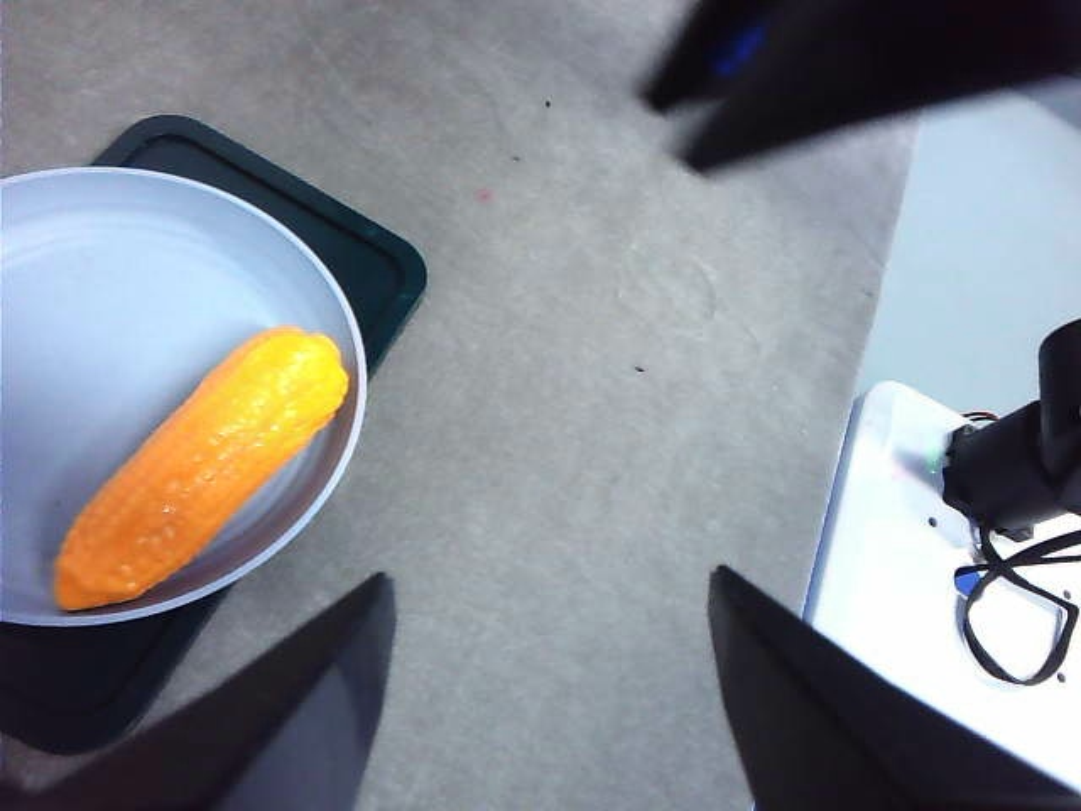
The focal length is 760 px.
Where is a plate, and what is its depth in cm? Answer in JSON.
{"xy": [102, 288], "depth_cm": 35.1}
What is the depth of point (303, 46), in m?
0.454
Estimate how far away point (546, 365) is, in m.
0.415
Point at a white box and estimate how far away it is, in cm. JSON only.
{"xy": [946, 576], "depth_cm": 43.3}
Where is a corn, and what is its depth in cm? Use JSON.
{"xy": [205, 465], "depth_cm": 29.6}
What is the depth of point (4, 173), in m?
0.365
